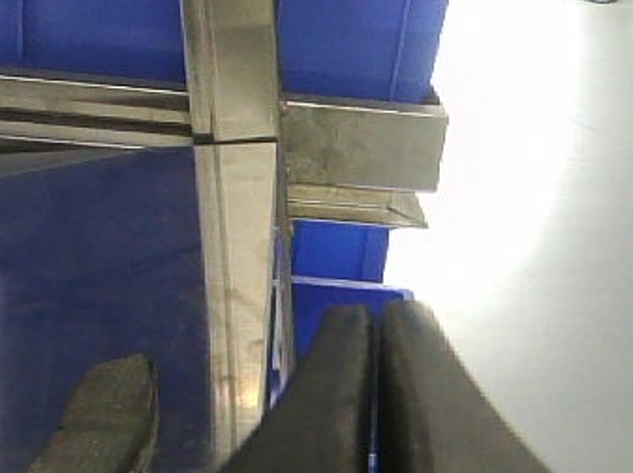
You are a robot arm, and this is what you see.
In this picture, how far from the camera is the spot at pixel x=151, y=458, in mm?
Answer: 377 millimeters.
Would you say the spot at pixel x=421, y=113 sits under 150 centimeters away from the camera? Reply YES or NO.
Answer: YES.
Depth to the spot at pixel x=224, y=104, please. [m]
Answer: 0.662 meters.
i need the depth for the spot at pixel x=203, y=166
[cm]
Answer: 63.4 centimeters.
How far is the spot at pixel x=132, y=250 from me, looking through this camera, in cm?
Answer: 53.3 centimeters.
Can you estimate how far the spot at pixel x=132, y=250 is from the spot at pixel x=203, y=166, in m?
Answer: 0.118 meters.
